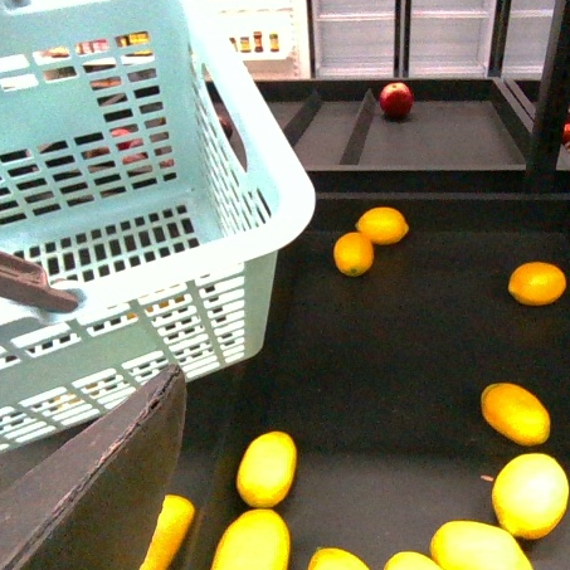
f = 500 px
* **the lemon at (x=532, y=496) breadth (mm):** 73
